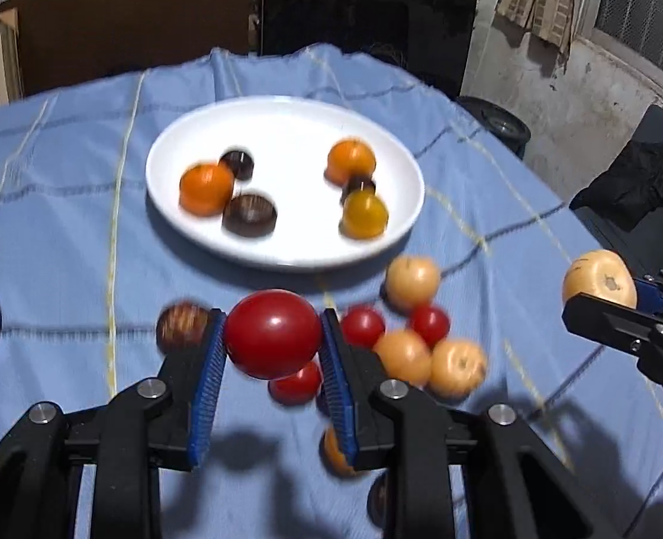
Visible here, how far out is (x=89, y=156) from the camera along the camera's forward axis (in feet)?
1.078

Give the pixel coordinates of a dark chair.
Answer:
(662, 185)

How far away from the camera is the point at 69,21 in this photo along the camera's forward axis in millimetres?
742

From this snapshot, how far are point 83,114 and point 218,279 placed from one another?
35.4 cm

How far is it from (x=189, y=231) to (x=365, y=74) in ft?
1.624

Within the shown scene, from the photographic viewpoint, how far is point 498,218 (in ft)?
1.233

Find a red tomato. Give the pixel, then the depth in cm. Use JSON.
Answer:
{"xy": [274, 333], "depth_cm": 10.6}

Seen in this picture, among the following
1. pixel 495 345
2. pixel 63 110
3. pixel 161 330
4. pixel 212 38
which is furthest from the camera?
pixel 212 38

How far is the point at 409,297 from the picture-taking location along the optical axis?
261 millimetres

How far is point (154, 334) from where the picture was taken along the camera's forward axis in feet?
0.731

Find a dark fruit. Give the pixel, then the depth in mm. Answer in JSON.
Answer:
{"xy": [182, 324], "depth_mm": 211}

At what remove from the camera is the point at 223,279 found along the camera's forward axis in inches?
10.44

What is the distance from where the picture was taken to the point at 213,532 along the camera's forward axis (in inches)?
6.15

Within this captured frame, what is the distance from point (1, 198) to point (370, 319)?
1.260 ft

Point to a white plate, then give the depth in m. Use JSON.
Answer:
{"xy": [289, 125], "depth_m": 0.400}

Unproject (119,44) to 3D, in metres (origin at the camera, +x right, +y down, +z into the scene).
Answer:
(-0.688, -0.753, 0.894)

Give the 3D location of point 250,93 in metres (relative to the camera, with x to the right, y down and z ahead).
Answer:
(-0.111, -0.250, 0.465)

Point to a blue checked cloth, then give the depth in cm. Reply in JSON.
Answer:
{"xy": [40, 208], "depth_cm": 26.5}

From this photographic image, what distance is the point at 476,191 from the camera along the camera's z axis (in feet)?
1.311

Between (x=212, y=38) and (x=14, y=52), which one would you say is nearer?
(x=14, y=52)

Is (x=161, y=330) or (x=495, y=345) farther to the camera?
(x=495, y=345)

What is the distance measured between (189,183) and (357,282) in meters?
0.156

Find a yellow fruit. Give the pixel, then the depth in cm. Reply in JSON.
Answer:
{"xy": [364, 214], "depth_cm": 28.7}
